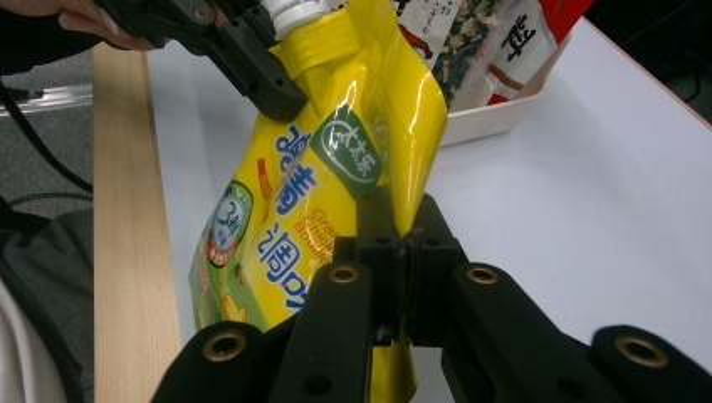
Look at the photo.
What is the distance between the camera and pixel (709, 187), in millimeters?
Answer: I'd estimate 316 millimeters.
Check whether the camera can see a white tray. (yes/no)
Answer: yes
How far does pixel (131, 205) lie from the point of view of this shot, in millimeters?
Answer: 281 millimeters from the camera.
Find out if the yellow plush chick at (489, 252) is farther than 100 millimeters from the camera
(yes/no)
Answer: I can't tell, because I don't see any yellow plush chick.
